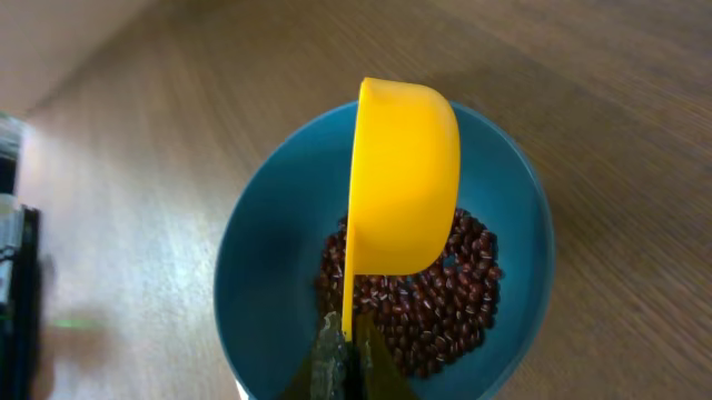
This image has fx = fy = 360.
How far is the surface at (107, 36) to the surface at (241, 169) (millimetres)? No need to be exact.
618
What's the camera's distance to the surface at (241, 169) (millimetres)? No need to be exact.
387
Is the surface at (434, 236) less than 45 mm from the camera? (yes/no)
no
Estimate the distance from the camera to the surface at (381, 329). (Unit: millimetres) No need to be exact.
209
How far is the surface at (130, 30) from me, looking through this camera (millimetres)? No need to be exact.
719
depth of the surface at (107, 36)
(Unit: millimetres) No need to be exact.
748
Is the surface at (295, 241) farther from the camera than the surface at (488, 289), or is it the other way around?
surface at (295, 241)
